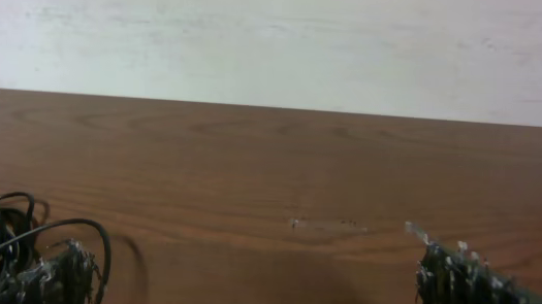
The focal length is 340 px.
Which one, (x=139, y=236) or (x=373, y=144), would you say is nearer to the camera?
(x=139, y=236)

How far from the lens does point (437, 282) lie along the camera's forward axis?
3.55 inches

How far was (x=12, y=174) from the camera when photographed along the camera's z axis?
1.271 feet

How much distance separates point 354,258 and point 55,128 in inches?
18.50

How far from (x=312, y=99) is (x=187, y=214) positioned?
342 millimetres

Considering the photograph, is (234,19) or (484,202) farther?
(234,19)

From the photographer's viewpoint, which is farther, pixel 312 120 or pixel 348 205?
pixel 312 120

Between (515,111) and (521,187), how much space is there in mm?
217

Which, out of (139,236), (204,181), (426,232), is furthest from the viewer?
(204,181)

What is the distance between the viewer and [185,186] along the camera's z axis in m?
0.397

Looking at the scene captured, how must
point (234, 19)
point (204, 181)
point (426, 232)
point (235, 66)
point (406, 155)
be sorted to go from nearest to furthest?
point (426, 232), point (204, 181), point (406, 155), point (234, 19), point (235, 66)

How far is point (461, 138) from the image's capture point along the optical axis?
0.567 meters

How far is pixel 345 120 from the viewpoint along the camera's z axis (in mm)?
594

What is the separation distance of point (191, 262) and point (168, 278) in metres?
0.025

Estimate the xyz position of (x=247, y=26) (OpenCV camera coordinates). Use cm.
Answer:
(-4.0, -20.7, 55.0)

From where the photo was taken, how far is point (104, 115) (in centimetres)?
54.3

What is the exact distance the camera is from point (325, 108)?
61.6 cm

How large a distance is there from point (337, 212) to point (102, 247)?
245mm

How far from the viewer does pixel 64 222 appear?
1.067ft

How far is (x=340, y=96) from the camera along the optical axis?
1.981 ft

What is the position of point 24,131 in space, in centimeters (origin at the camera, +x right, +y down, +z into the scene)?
(-37.5, -3.2, 47.8)

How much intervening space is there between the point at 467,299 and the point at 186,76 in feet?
1.892

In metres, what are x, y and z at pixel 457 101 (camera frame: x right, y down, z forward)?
(0.322, -0.087, 0.603)
